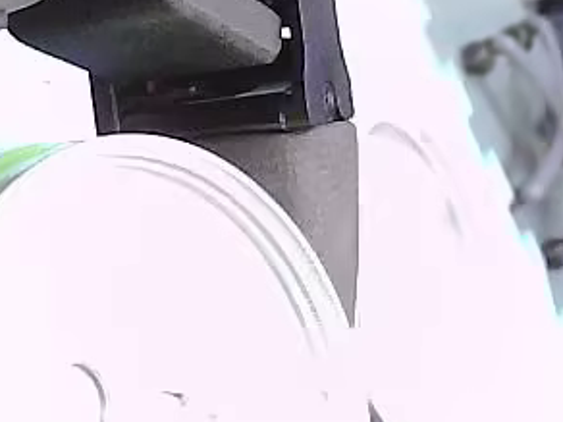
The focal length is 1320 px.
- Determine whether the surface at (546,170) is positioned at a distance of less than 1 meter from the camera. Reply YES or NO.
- NO
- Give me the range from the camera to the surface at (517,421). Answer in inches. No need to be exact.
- 25 inches from the camera.
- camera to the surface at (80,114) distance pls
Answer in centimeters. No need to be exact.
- Looks like 38 centimeters.
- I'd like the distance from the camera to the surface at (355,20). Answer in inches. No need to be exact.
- Around 22 inches.
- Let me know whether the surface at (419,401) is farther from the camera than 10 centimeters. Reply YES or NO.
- YES
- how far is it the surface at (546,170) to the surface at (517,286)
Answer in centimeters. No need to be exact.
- 162 centimeters or so.
